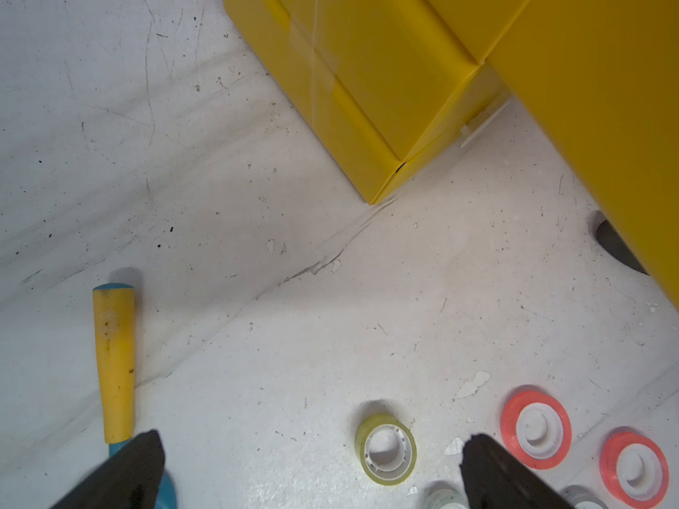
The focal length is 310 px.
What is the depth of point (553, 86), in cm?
10.0
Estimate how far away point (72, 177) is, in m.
0.250
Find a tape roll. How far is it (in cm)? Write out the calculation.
Location: (384, 439)
Endpoints: (360, 460), (413, 437)
Apparent size = √((413 − 360)² + (460 − 437)²) = 58 px
Physical size ≈ 4.2 cm
Depth = focal length × physical size ÷ apparent size = 310 × 4.2 ÷ 58 = 22.4 cm
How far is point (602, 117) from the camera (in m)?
0.095
